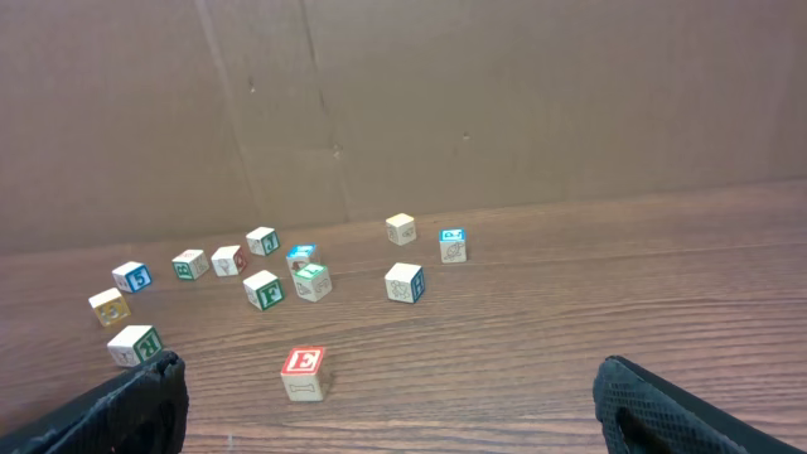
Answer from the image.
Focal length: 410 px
With zero at the image's left edge, would a horizontal ruler reading at the green-faced cube at column 261, row 284 exceed one at the pale wooden cube at column 135, row 344?
(1) yes
(2) no
(1) yes
Suppose the green-faced cube at column 261, row 284 and the pale wooden cube at column 135, row 344 swapped spots. In the image, which side of the green-faced cube at column 261, row 284 would the pale wooden cube at column 135, row 344 then be on: left or right?
(1) right
(2) left
(1) right
